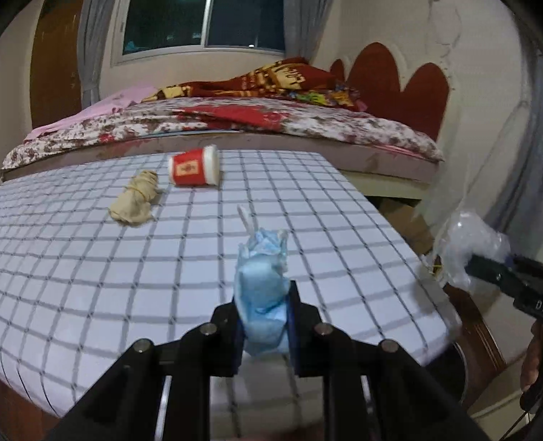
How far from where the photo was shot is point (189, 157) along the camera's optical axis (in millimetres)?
328

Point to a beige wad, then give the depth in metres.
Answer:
(137,198), 0.265 metres

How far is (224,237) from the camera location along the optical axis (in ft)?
0.847

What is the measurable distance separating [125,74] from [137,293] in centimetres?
216.7

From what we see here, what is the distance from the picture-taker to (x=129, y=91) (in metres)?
1.188

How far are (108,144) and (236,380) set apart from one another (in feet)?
2.139

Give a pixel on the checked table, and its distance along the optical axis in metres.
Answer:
[92, 273], 0.180 metres

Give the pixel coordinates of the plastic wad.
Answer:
[469, 244]

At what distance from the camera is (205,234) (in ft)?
0.854

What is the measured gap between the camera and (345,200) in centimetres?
36.3

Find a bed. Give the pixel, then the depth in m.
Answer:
[236,122], 0.560 m

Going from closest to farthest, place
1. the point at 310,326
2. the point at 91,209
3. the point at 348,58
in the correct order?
the point at 310,326, the point at 91,209, the point at 348,58

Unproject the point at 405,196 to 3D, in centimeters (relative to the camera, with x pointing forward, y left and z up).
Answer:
(87.7, -62.3, 11.8)

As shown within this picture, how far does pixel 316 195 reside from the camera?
36.7 centimetres

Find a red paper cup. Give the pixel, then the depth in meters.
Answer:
(193, 170), 0.327 meters

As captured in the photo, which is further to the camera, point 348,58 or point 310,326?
point 348,58

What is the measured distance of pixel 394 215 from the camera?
37.93 inches

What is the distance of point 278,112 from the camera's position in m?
0.616

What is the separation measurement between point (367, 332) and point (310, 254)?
11.1cm

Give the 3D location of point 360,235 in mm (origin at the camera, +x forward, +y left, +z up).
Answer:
(286, -123, -20)

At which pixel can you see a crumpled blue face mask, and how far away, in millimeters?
(263, 284), 95 millimeters
